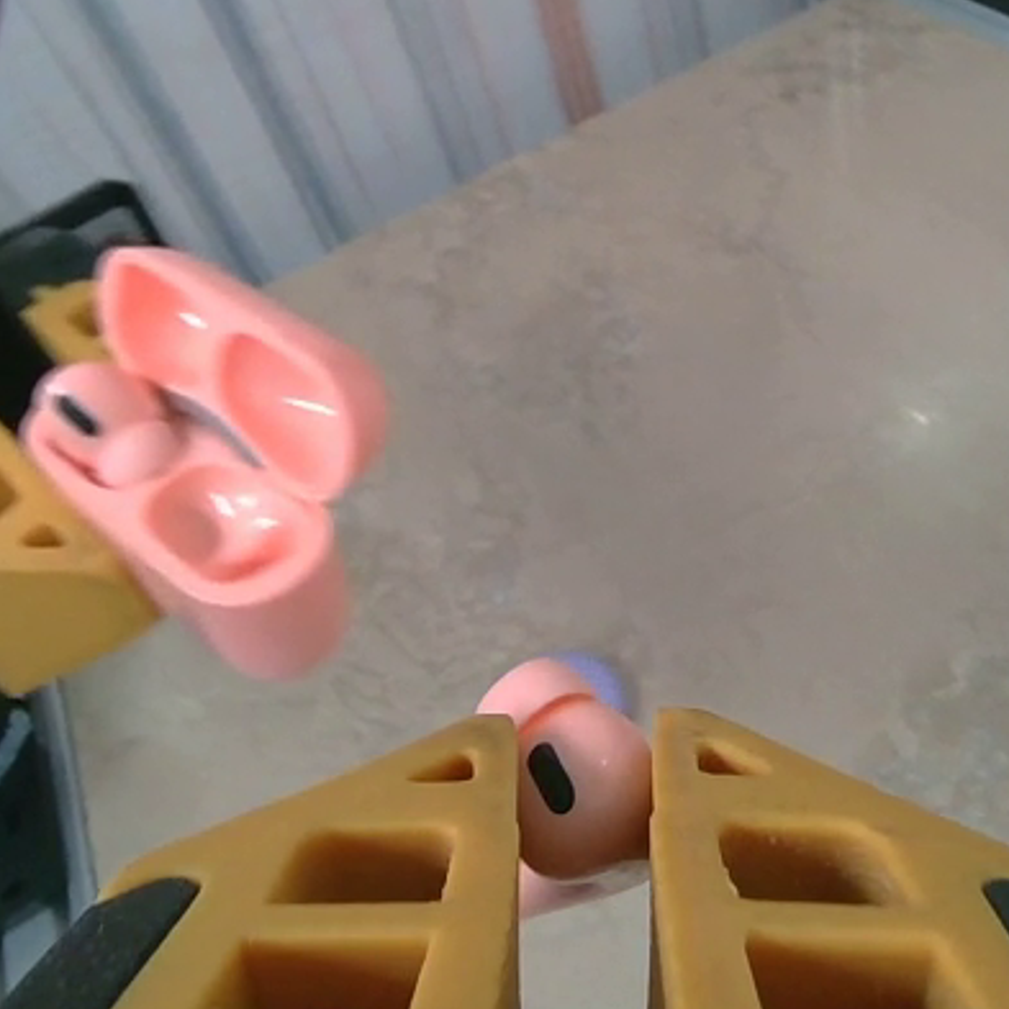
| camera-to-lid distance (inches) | 5 |
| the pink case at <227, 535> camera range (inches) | 6 |
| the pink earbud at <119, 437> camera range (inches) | 6 |
